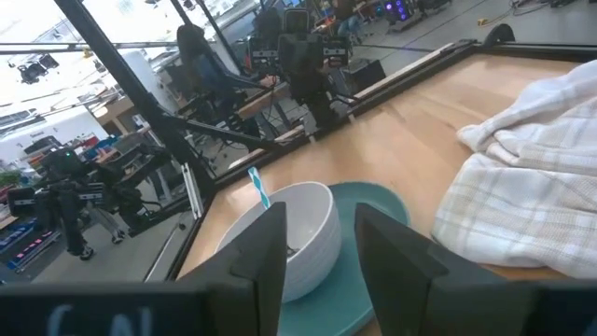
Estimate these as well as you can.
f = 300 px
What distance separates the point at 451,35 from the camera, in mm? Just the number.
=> 3844
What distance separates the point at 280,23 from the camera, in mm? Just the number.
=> 587
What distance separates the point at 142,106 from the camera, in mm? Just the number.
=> 718
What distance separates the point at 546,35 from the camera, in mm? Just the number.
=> 2720
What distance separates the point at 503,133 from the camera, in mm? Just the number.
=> 320
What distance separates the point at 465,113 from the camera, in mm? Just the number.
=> 479
